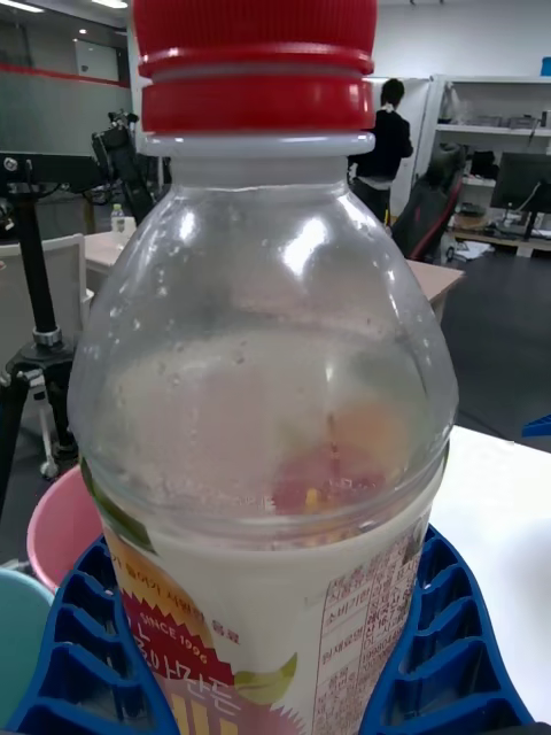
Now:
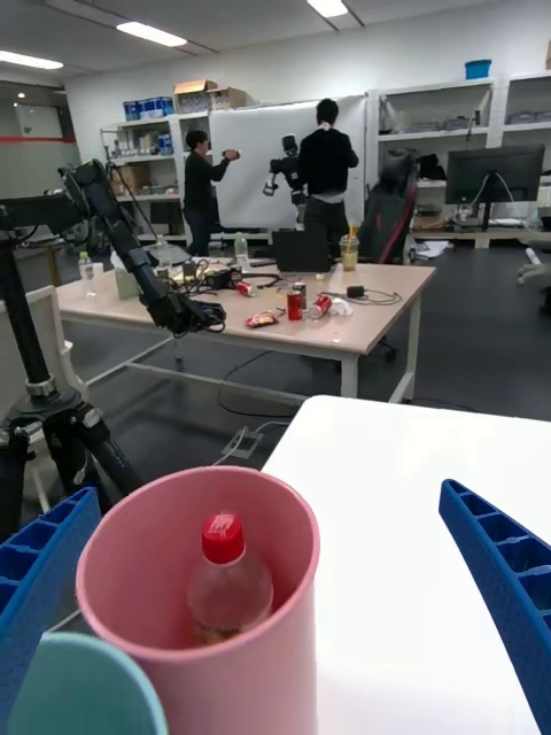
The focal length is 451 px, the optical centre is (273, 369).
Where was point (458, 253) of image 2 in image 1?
[498, 258]
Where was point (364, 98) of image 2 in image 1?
[428, 82]
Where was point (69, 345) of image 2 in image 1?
[90, 294]
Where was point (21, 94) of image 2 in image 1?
[82, 30]
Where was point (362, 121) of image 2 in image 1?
[422, 106]
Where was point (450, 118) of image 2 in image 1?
[516, 116]
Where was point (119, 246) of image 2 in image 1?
[137, 213]
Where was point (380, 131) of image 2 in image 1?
[439, 119]
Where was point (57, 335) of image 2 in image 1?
[80, 284]
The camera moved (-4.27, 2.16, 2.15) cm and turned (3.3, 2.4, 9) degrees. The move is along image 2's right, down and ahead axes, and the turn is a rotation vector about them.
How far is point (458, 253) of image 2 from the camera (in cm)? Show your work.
Match in image 1: (498, 258)
Lens distortion: small
With the camera's turn undone = (498, 258) rotated by (-3.3, -2.4, -9) degrees = (455, 256)
Shift in x = 455 - 458 = -3 px, too small to triangulate
Depth by eye: about 568.0 cm
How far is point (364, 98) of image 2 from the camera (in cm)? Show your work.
Match in image 1: (428, 82)
Lens distortion: small
With the camera's turn undone = (428, 82) rotated by (-3.3, -2.4, -9) degrees = (360, 102)
Shift in x = 360 - 364 = -4 px, too small to triangulate
Depth by eye: about 530.3 cm
